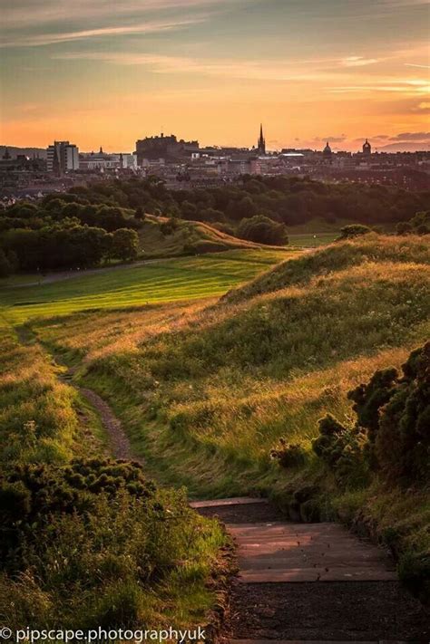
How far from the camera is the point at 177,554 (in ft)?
27.6

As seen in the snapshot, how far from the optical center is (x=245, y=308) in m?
34.6

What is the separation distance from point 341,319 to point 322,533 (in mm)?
19799

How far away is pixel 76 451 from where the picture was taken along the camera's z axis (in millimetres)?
19641

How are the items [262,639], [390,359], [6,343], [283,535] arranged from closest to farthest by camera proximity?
[262,639] → [283,535] → [390,359] → [6,343]

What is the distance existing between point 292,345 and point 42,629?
22.0 metres

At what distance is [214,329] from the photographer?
32.7 meters

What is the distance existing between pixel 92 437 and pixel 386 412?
12.3m

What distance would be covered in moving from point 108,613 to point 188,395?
17.6 m

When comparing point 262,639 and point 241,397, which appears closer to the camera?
point 262,639

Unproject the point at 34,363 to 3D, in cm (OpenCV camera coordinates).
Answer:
(-826, 191, 3700)

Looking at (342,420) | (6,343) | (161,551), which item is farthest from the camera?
(6,343)

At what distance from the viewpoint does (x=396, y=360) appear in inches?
736

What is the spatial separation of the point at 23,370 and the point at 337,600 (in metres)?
27.9

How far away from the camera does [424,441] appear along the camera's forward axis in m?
10.2

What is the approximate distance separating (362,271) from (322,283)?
205cm

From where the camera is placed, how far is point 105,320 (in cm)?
5141

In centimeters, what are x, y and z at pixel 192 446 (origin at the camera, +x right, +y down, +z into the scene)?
(-52, 294, 1902)

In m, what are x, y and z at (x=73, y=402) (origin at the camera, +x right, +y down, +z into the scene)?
(-4.50, 2.58, 25.88)

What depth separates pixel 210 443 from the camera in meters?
18.3

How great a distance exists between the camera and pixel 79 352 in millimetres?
39188

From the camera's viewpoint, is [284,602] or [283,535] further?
[283,535]

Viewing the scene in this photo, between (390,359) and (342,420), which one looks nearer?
(342,420)
